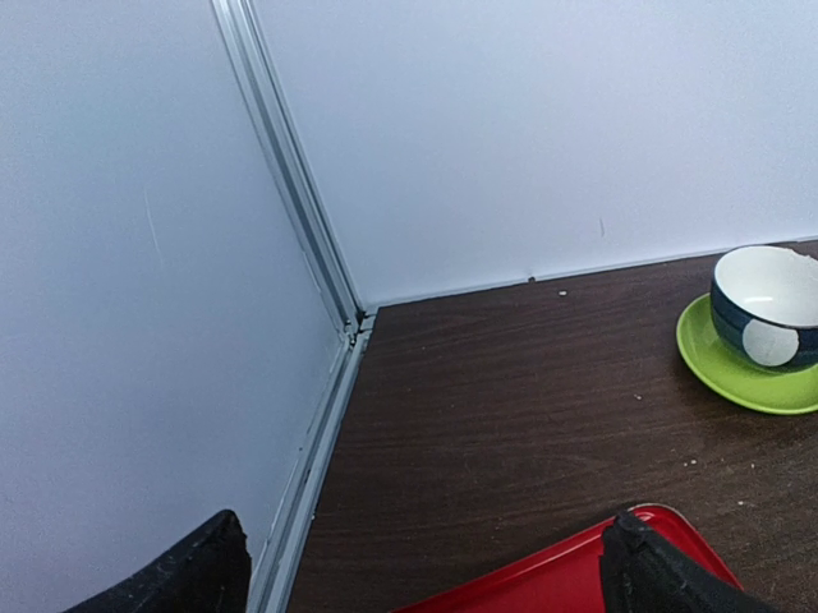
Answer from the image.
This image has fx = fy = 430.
With respect to the blue-white bowl near (764,286), the fingertips show up on the left side of the frame.
On the horizontal axis of the image, the gripper is positioned relative to the green saucer near (754,388) on the left.
The vertical direction in the picture that takes the blue-white bowl near (764,286) to the green saucer near (754,388) is down.
